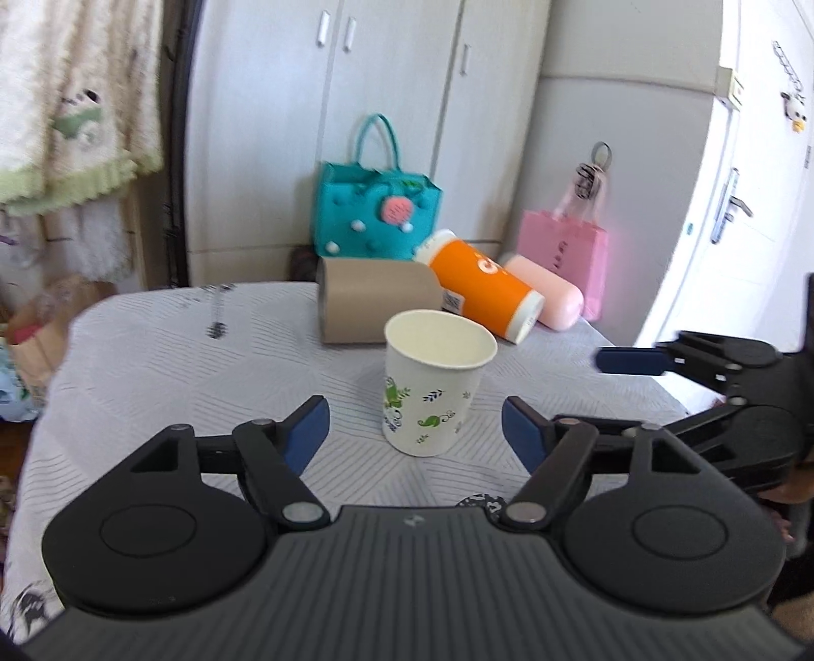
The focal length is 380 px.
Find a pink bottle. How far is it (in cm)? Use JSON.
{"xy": [560, 313], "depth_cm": 41.3}
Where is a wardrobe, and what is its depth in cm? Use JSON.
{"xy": [278, 83], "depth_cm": 75.3}
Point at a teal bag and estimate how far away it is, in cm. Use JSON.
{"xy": [371, 214], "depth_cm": 83.7}
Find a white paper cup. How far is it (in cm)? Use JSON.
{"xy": [419, 423], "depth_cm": 22.2}
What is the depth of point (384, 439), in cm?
24.9
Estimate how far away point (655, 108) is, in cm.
70.6
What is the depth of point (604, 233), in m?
0.860
